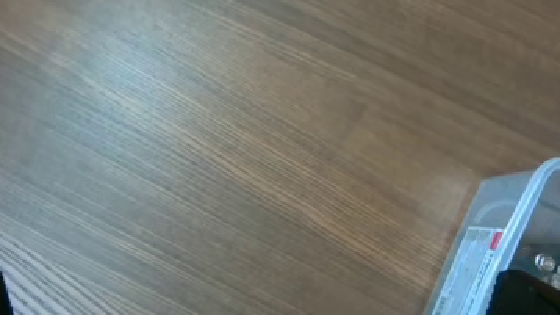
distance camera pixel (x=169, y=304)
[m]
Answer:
Approximately 0.378 metres.
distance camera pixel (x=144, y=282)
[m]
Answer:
Approximately 0.379 metres.
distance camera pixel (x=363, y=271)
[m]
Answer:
Approximately 0.387 metres.
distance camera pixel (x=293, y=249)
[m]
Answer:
Approximately 0.385 metres.
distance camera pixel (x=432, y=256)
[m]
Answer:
Approximately 0.390 metres.
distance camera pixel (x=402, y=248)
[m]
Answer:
Approximately 0.389 metres.
